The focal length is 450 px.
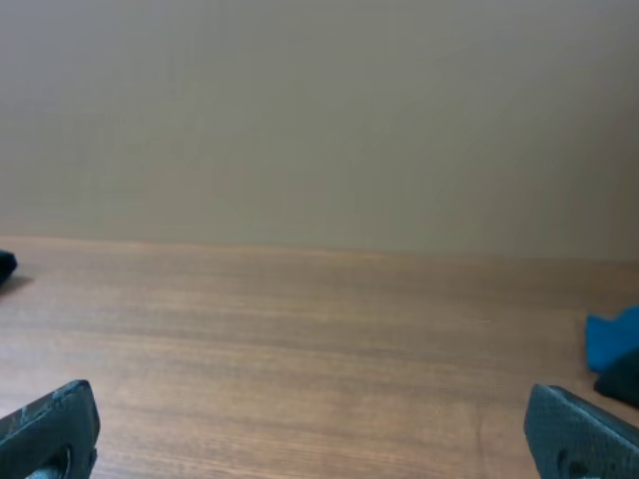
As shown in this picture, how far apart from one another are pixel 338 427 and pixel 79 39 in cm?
56.5

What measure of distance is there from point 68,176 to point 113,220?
9.0 cm

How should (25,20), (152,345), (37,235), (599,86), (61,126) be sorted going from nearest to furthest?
(152,345) < (599,86) < (25,20) < (61,126) < (37,235)

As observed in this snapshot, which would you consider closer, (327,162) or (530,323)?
(530,323)

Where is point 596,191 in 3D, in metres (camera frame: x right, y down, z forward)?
(0.351, -0.061, 0.560)

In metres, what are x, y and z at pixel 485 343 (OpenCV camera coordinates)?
(0.166, 0.103, 0.445)

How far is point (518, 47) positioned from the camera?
1.654ft

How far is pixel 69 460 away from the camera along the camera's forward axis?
0.08m

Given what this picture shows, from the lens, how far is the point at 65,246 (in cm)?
68.3

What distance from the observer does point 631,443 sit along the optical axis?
0.219 feet

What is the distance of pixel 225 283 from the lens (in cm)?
56.4

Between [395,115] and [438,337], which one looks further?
[395,115]

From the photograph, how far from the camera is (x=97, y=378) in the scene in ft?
1.34

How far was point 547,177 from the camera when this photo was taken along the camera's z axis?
1.841 ft

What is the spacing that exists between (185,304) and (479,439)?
0.34 meters

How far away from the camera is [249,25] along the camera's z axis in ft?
1.76

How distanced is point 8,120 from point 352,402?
62.2 centimetres

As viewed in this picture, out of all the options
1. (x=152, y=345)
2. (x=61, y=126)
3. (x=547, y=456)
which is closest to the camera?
(x=547, y=456)

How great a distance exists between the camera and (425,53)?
1.708ft

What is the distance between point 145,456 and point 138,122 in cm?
44.2

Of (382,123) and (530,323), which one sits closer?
(530,323)

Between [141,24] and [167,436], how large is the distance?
0.48 m

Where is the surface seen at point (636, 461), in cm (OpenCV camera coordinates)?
(4.6, 3.2, 6.4)
